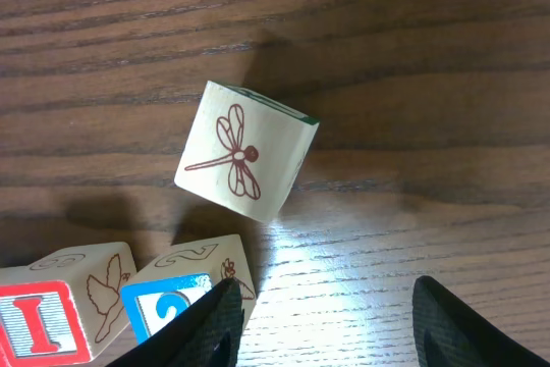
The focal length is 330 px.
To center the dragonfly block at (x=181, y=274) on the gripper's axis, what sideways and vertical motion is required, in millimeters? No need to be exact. That's 42 millimeters left and 5 millimeters up.
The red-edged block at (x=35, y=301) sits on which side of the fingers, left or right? For the red-edged block at (x=35, y=301), it's left.
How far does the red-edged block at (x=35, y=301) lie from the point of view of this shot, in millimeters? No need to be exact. Maybe 101 millimeters.
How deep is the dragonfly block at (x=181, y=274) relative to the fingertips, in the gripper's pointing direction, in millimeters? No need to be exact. Around 6 millimeters to go.
